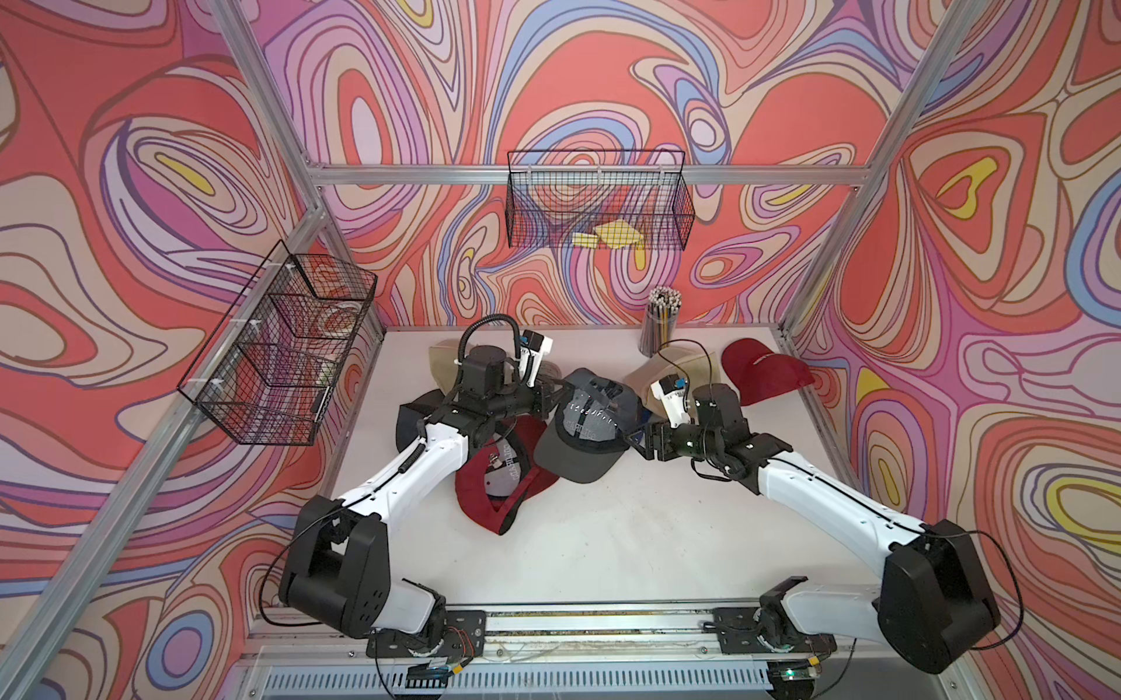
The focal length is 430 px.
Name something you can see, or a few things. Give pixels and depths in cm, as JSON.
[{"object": "pencil cup with pencils", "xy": [661, 315], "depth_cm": 104.6}, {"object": "yellow sticky notes", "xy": [615, 233], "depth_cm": 92.3}]
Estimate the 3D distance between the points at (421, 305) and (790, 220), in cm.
97.4
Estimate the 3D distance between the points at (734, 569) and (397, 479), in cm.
67.4
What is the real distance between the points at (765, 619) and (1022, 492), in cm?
41.4
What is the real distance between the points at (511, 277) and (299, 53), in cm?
59.8
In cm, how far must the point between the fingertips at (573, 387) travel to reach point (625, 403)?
11.0
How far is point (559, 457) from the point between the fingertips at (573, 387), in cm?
17.7
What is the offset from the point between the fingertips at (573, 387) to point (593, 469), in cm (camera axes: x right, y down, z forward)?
4.6, 18.1, 11.3
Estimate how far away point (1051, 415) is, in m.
0.590
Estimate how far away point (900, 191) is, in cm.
85.0
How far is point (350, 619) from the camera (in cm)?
42.0
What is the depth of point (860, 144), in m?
0.888
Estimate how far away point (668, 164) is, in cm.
91.7
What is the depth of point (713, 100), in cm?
83.6
